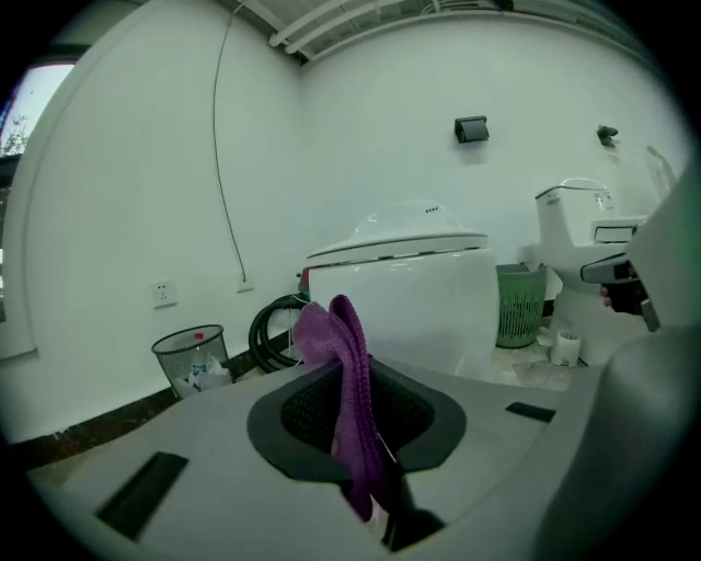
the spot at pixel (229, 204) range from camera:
0.619 m.
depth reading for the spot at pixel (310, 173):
1.136 m.
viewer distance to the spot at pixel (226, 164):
0.584 m.
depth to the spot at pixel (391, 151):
0.873 m.
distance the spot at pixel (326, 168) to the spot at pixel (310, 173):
0.148 m.
